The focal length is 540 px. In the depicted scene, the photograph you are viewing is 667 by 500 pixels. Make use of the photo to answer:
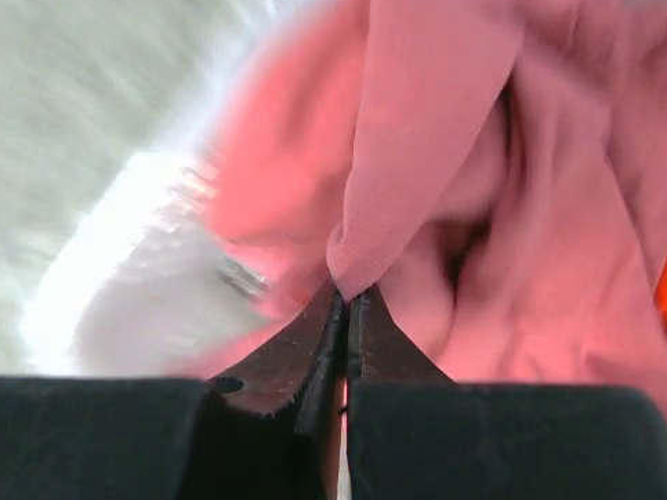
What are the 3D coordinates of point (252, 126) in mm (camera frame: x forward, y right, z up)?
(264, -39, 60)

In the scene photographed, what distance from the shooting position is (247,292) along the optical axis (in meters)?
0.345

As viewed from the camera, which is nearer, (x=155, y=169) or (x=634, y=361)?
(x=634, y=361)

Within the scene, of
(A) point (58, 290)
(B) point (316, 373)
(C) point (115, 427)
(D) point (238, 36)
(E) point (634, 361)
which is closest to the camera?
(C) point (115, 427)

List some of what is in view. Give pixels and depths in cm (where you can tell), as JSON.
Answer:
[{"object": "pink cloth", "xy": [594, 250], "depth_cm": 24.2}, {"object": "pink t-shirt", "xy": [468, 154]}]

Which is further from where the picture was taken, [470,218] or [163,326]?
[163,326]

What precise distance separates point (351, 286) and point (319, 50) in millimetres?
156

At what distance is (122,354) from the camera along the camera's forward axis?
0.361 meters

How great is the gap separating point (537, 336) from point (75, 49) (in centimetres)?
30.0

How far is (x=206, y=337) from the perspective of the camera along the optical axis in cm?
35.5

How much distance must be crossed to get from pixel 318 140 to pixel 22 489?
0.236m

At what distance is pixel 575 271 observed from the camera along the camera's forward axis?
0.801 ft

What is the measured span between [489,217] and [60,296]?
0.886 feet

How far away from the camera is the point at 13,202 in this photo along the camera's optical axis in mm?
343

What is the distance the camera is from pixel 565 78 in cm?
23.4

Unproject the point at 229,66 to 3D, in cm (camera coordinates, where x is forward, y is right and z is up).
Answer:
(31.6, -6.0, 10.7)

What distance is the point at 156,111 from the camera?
325 millimetres

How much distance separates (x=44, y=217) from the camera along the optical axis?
13.54 inches
